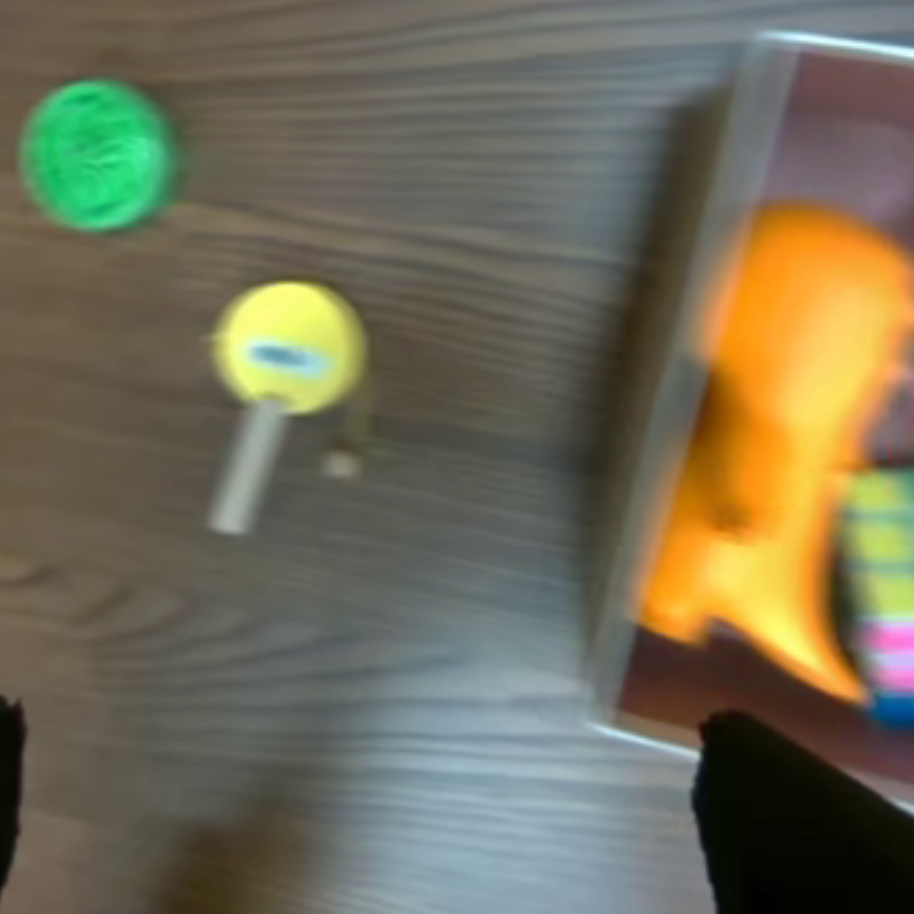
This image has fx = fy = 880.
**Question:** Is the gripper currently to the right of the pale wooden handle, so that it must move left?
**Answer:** yes

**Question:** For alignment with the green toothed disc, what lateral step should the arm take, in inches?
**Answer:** left by 3.8 in

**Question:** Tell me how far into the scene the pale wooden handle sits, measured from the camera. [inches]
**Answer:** 13.0 in

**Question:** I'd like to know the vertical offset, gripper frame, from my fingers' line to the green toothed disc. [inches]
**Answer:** up by 1.0 in

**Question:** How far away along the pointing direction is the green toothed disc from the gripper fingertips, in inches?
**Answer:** 10.1 in

